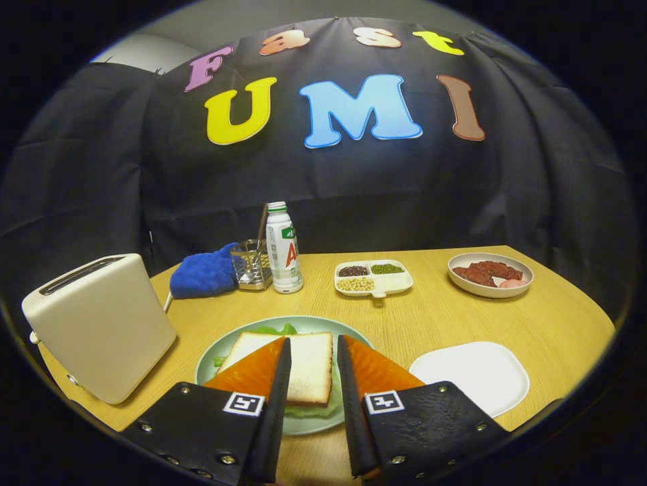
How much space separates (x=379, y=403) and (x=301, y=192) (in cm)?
64.8

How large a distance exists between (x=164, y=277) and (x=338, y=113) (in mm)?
783

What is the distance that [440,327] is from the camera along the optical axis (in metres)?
0.273

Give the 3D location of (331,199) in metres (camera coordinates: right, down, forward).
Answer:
(0.025, -0.147, 0.638)

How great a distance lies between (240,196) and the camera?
701 millimetres

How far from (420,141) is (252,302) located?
2.146ft

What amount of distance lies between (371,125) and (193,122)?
69.7 cm

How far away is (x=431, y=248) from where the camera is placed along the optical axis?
2.089 feet

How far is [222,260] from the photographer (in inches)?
18.84

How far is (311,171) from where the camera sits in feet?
2.066

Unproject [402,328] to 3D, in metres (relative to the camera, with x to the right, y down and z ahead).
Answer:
(0.118, 0.144, 0.290)

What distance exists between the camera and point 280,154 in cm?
63.9

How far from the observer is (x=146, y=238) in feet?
2.792

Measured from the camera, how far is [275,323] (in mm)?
303

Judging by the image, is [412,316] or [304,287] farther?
[304,287]

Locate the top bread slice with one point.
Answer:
(311, 364)

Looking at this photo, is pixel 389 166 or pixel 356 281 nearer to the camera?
pixel 356 281
